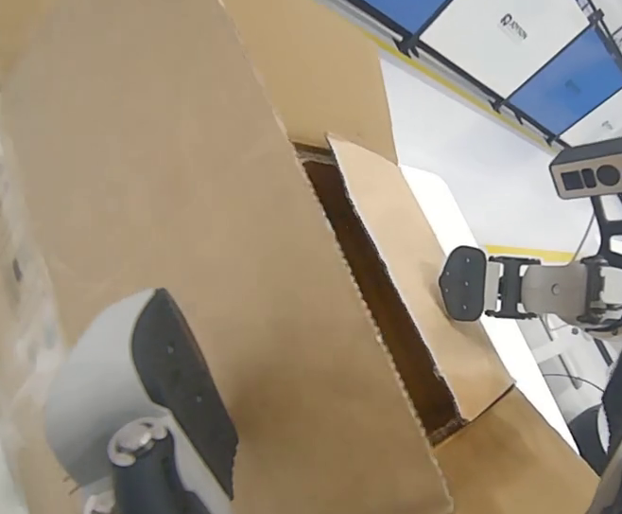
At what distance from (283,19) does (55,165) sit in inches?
8.84

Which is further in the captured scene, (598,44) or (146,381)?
(598,44)

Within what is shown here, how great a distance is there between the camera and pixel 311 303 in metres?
0.12

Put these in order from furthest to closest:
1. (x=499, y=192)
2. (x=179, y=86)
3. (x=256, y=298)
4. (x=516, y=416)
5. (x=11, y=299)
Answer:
(x=499, y=192), (x=516, y=416), (x=11, y=299), (x=179, y=86), (x=256, y=298)

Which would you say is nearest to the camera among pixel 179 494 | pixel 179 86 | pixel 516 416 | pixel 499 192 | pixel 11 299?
pixel 179 494

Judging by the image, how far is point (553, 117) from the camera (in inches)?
173.74

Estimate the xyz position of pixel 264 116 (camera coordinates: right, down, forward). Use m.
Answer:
(-0.012, -0.039, 0.134)

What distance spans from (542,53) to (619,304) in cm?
409.4

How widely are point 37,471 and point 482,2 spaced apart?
355.0 cm

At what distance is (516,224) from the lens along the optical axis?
10.111ft

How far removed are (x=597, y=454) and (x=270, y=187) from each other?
198.1 centimetres

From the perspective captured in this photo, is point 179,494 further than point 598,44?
No

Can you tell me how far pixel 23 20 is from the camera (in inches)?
9.14

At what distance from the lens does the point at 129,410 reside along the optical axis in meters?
0.09

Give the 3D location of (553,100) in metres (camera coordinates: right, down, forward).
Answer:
(2.327, -1.542, 4.161)

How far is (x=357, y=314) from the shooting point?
11.3 centimetres

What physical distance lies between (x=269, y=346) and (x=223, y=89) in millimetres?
76

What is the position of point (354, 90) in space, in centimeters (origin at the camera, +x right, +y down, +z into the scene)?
(3.8, -14.5, 40.7)

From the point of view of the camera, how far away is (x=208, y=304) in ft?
0.47

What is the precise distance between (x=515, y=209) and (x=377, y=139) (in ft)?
10.47

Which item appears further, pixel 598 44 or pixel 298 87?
pixel 598 44

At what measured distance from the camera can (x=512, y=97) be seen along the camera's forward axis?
396.1cm

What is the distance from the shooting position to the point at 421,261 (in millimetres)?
350
